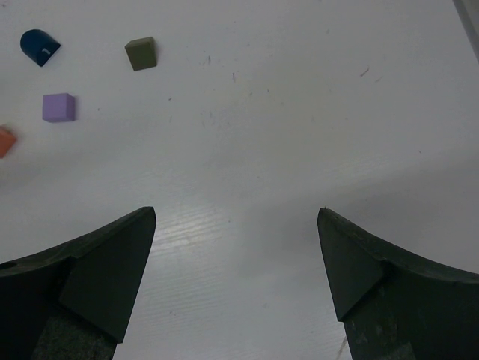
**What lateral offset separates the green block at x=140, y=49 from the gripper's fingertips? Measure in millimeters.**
left by 118

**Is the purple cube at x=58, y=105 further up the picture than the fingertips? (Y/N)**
Y

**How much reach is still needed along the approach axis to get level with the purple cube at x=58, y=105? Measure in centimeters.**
19.3

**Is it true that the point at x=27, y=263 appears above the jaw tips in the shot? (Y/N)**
N

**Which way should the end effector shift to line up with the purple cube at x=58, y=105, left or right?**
left

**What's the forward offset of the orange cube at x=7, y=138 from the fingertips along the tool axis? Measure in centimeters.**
16.7

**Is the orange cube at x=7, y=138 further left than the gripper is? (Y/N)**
Y

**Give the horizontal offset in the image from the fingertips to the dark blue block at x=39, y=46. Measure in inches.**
left by 9.5

